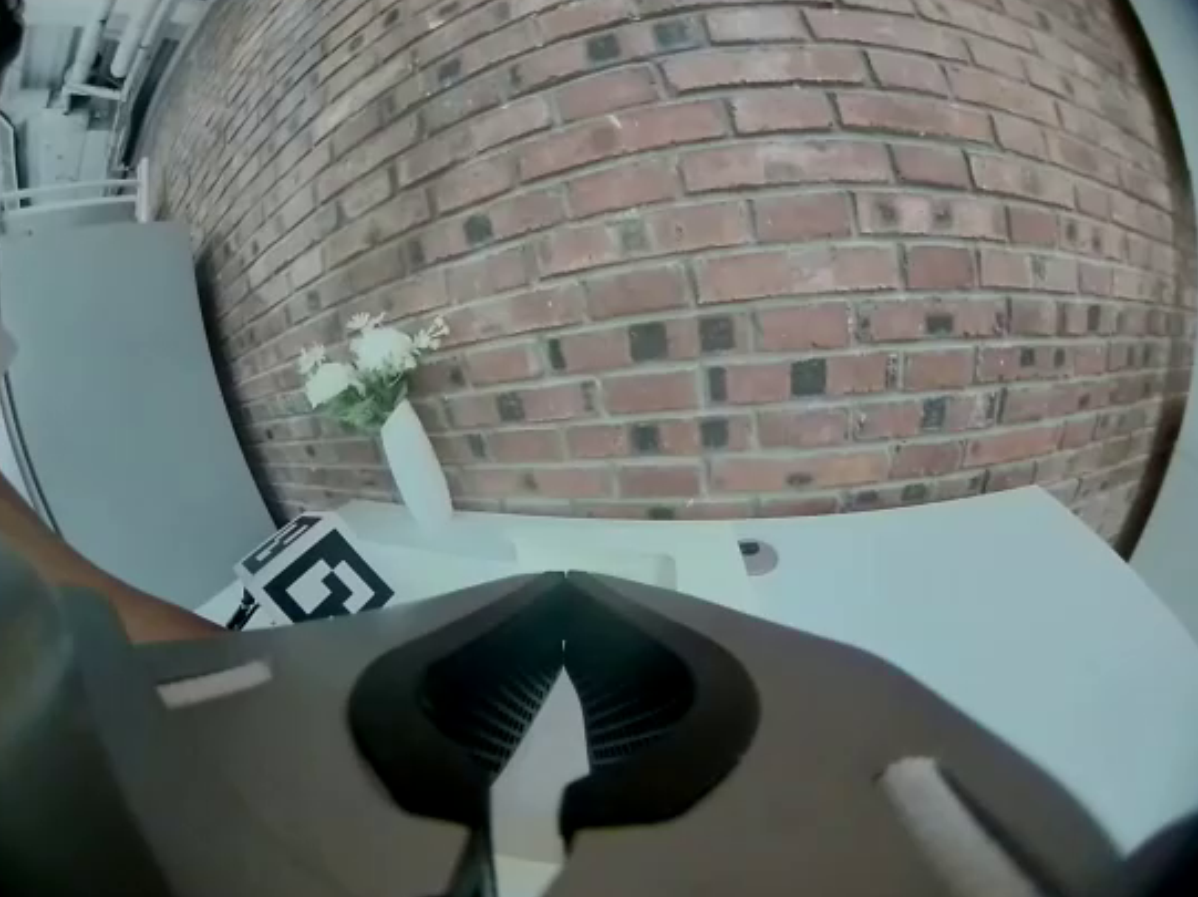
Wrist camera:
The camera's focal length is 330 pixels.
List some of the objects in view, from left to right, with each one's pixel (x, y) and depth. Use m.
1. black white marker cube: [308, 570]; 0.140 m
2. white flower bouquet: [362, 393]; 0.374 m
3. white vase: [415, 468]; 0.462 m

